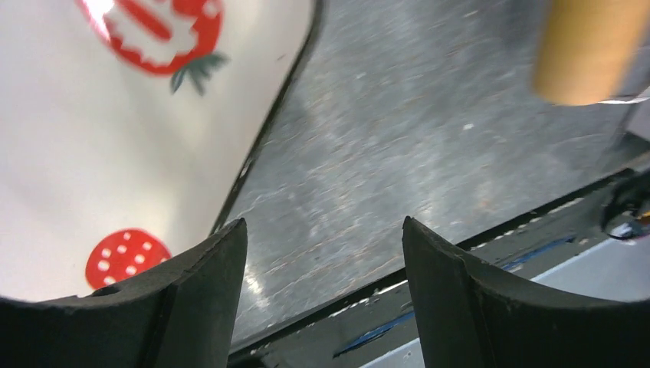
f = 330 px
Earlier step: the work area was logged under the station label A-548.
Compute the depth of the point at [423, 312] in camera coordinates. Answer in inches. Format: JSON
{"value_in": 4.7}
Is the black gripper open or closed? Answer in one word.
Open
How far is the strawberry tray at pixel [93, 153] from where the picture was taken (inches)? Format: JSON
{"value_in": 5.9}
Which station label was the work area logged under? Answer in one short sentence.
The work area was logged under station label A-548.
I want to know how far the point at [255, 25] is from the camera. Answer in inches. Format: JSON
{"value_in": 5.6}
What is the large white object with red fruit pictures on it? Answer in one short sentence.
It looks like a white tray decorated with strawberries.
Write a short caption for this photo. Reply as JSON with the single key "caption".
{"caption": "A black gripper above a grey surface, with a white strawberry-patterned tray on the left and a yellow-orange object at the top right"}
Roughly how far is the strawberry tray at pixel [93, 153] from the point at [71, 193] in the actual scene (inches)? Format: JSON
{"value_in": 0.9}
